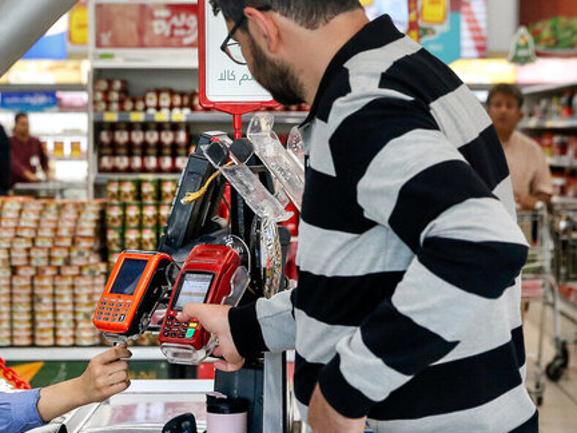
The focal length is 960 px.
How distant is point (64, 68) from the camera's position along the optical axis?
38.3 ft

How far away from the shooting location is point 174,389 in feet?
8.69

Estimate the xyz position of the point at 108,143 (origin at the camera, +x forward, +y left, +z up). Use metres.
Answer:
(6.89, 1.30, 0.53)

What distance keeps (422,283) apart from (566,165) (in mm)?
9288

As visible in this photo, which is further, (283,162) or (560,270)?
(560,270)

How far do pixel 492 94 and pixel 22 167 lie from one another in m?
6.41

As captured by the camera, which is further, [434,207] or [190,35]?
[190,35]

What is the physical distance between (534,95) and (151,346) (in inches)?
328

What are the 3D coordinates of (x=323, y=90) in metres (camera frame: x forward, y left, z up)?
(1.41, -0.05, 0.18)

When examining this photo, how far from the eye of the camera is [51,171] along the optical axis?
11660 millimetres

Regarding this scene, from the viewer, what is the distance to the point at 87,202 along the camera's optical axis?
5.02 m

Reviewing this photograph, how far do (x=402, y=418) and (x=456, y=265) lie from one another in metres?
0.31

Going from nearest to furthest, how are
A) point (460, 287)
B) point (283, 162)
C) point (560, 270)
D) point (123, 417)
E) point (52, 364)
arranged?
point (460, 287) → point (283, 162) → point (123, 417) → point (52, 364) → point (560, 270)

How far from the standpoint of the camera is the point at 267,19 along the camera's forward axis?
1.39 metres

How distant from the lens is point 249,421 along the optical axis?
1909 millimetres

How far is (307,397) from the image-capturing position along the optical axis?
1.48 m

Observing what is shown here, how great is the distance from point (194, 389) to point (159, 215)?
247 centimetres

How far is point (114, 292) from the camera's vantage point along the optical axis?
1.76 meters

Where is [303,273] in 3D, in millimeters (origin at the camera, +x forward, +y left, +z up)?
(1415, -22, -83)

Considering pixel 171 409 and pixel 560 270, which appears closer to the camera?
pixel 171 409

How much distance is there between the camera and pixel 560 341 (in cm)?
650

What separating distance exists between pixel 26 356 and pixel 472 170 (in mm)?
3663

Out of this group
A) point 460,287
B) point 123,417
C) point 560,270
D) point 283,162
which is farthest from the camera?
point 560,270
